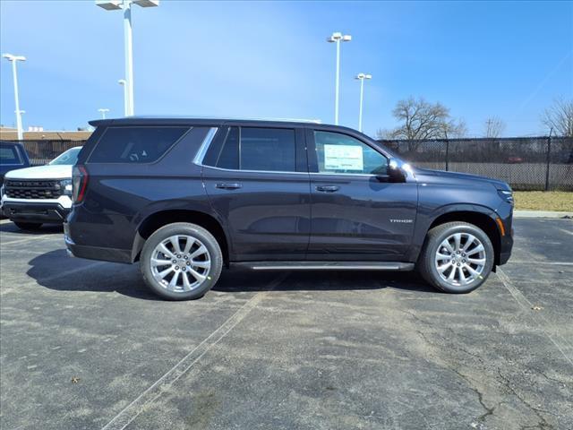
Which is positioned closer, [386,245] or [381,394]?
[381,394]

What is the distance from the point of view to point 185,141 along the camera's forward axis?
4777mm

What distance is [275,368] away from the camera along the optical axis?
3.26 m

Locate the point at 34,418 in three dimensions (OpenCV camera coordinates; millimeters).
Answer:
(-1507, 1218, 2709)

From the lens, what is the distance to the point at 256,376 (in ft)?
10.3

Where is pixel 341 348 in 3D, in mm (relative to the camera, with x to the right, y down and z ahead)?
(434, 1055, 3572)

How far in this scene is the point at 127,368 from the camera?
10.8 ft

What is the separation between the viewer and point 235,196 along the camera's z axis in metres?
4.70

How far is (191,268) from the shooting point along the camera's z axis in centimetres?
474

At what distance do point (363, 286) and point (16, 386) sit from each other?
3557 millimetres

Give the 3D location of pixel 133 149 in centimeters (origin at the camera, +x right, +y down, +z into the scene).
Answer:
(-162, -70, 480)

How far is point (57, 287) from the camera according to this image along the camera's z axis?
536 centimetres

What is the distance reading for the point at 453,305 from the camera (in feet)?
15.2

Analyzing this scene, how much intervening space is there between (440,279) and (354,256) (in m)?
0.98

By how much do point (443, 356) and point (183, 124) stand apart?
3.37 metres

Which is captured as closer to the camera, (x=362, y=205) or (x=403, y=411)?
(x=403, y=411)

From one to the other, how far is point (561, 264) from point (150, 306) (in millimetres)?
5644

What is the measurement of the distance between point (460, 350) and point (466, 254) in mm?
1665

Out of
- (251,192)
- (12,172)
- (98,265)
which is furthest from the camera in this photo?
(12,172)

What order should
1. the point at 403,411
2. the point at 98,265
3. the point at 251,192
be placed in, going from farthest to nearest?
the point at 98,265
the point at 251,192
the point at 403,411

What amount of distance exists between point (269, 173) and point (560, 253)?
536 cm

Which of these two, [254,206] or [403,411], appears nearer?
[403,411]

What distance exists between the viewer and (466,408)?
2.73 metres
